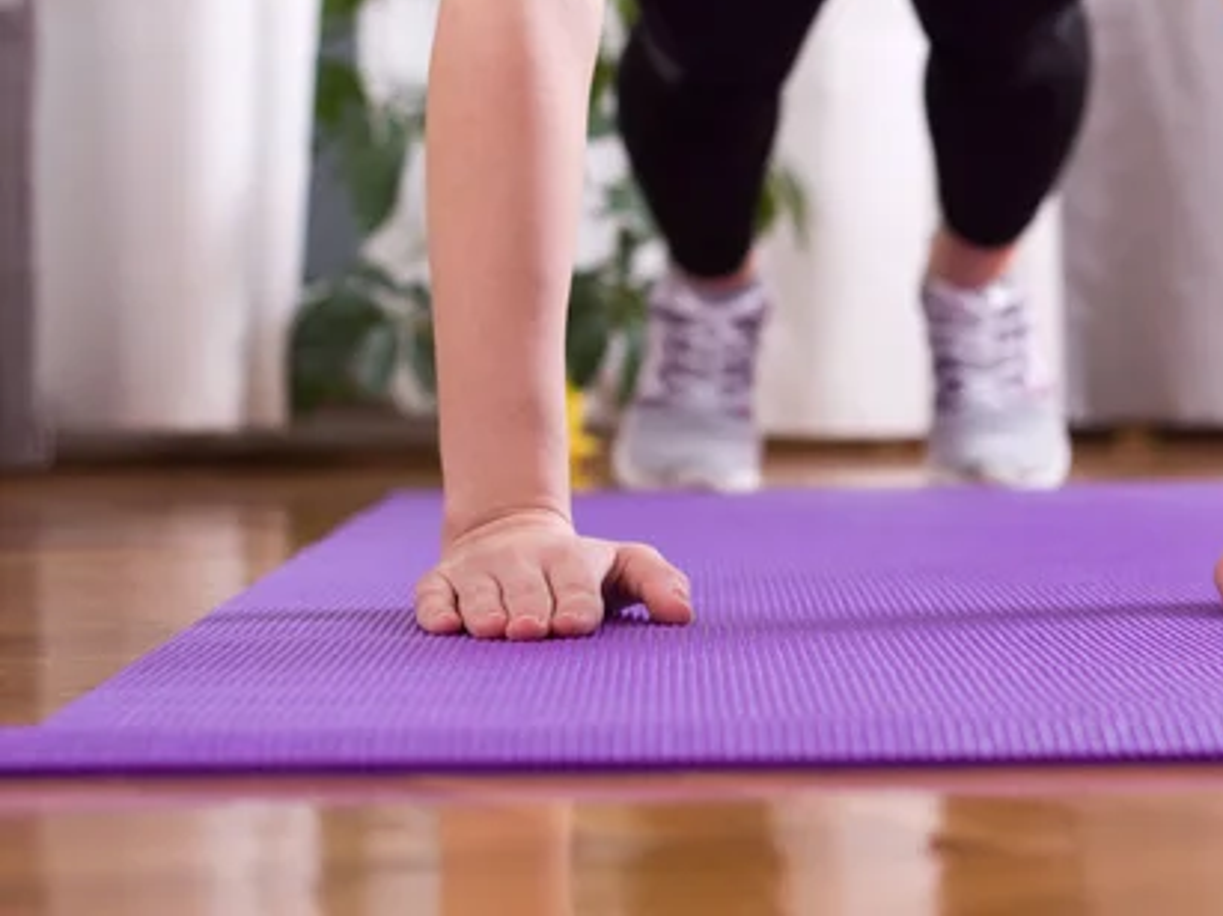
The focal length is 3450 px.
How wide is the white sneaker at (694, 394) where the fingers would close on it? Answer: 0.08 m
